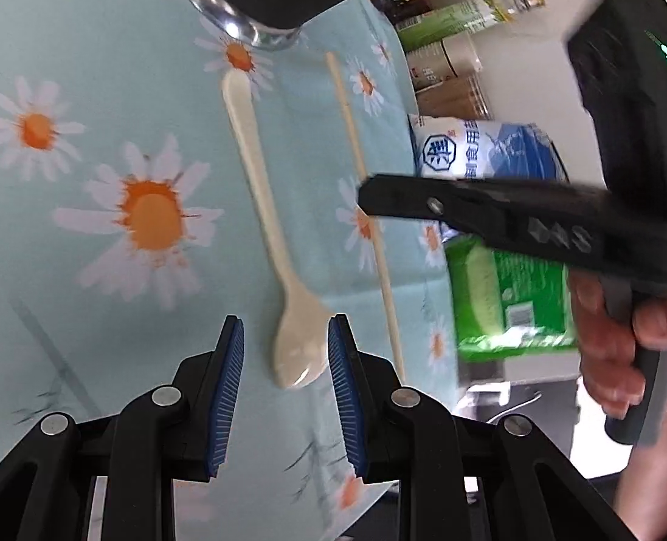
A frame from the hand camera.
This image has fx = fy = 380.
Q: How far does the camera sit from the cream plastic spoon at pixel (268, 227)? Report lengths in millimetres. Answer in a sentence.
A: Along the camera's viewing axis, the cream plastic spoon at pixel (268, 227) is 172 millimetres out.
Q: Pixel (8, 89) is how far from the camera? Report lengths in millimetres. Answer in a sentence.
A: The range from the camera to pixel (8, 89) is 75 millimetres.
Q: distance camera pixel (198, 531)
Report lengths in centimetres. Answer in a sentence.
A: From where the picture was taken, pixel (198, 531) is about 11.6 centimetres away.
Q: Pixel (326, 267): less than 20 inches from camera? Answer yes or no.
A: Yes
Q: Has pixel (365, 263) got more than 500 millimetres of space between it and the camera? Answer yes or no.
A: No
